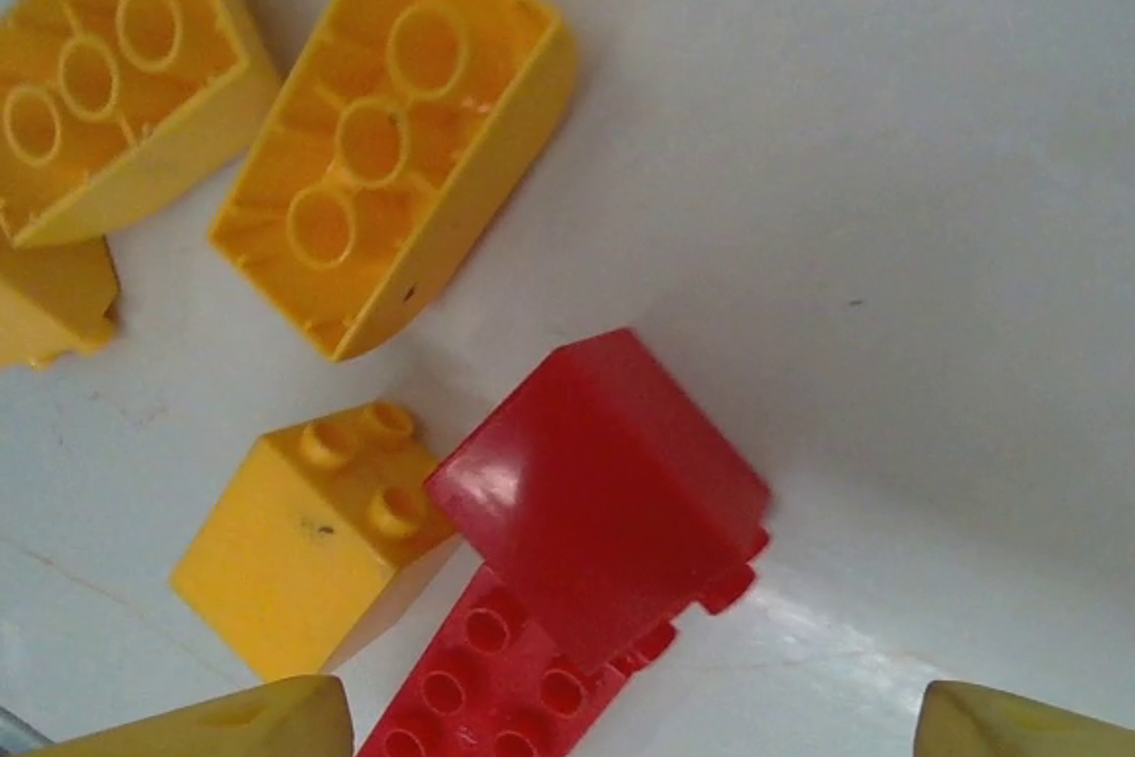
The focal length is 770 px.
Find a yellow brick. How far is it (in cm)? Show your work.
Position in the image: (304, 540)
Opposite edges: (220, 636), (416, 419)
Apparent size = √((416 - 220)² + (636 - 419)²) = 292 px
Physical size ≈ 5.1 cm
Distance from the camera = focal length · physical size / apparent size = 770 · 5.1 / 292 = 13.4 cm
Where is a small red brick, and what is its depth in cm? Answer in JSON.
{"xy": [598, 489], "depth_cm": 10.7}
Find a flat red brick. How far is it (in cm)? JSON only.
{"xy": [473, 746], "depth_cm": 13.8}
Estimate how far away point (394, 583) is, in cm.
12.8
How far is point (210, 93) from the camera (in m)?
0.12
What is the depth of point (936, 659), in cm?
12.9
